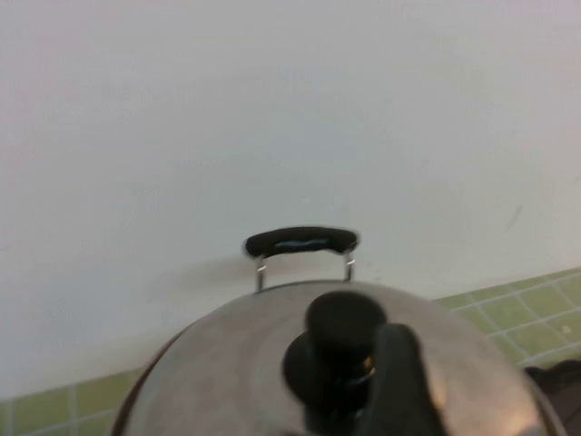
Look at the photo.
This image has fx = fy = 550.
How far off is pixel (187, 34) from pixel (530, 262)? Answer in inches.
17.4
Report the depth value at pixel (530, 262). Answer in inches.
23.7
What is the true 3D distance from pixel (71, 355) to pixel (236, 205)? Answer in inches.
8.3
